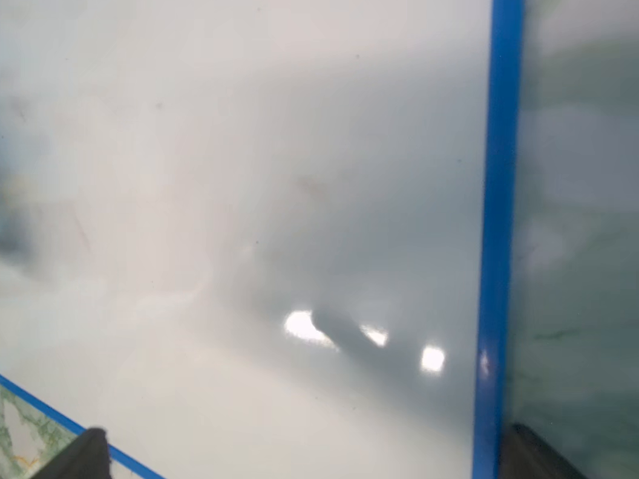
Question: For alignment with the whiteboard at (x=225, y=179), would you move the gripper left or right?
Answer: Looks like left.

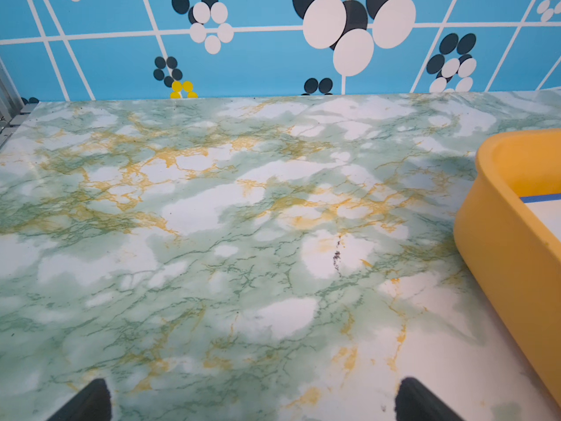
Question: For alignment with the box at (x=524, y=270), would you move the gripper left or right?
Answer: Looks like right.

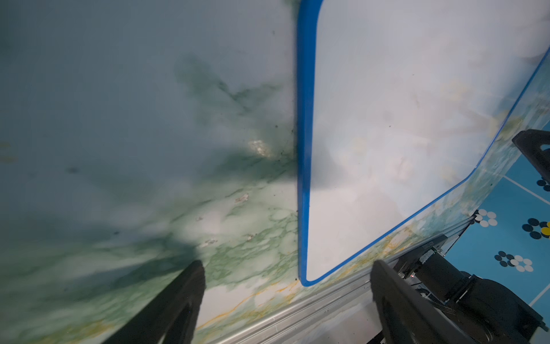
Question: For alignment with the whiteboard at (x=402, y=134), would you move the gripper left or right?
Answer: Looks like right.

